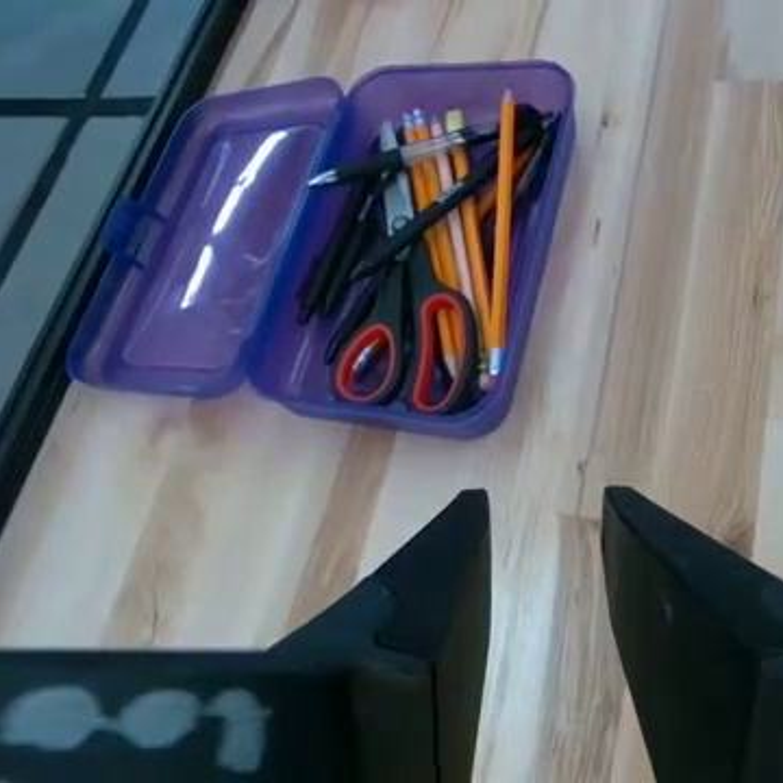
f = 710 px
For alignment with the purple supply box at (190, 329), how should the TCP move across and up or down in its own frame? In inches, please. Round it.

7 to the left, 2 down

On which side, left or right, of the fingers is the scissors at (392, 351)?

left

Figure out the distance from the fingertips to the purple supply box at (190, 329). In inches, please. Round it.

15

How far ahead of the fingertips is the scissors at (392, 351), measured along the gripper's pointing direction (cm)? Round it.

24

